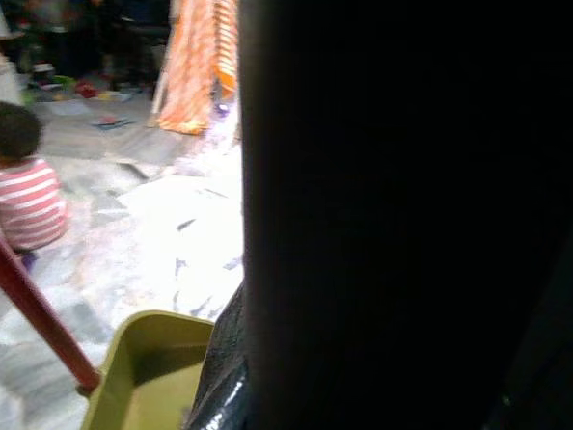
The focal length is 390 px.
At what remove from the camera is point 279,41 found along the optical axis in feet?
0.197

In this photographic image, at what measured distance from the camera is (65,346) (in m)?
0.413

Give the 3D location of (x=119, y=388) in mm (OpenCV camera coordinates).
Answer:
(-238, 246, 551)

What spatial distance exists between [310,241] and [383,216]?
0.041 feet

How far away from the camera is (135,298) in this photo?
111.1 centimetres

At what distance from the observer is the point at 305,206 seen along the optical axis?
63 millimetres

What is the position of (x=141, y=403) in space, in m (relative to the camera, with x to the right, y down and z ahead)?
(-0.223, 0.290, 0.596)

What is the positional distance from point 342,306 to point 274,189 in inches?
0.90

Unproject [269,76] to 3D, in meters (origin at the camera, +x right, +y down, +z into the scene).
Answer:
(-0.003, -0.022, 0.062)

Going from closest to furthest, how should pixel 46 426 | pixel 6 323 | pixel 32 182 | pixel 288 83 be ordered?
pixel 288 83 → pixel 46 426 → pixel 6 323 → pixel 32 182

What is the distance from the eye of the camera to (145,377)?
61.0 cm

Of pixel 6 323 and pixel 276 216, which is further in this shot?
pixel 6 323

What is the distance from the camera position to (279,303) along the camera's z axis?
71 mm

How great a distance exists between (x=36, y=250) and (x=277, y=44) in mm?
1408

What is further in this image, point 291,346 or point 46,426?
point 46,426

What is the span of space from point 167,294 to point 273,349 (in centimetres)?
113.2

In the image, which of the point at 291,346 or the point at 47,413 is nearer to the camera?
the point at 291,346

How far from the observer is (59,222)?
124.8 cm

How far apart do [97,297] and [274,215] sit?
118.7 centimetres

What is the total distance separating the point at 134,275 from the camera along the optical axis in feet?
3.890

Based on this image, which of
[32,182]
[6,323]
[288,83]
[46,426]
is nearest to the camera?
[288,83]

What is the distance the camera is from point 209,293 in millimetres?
1152
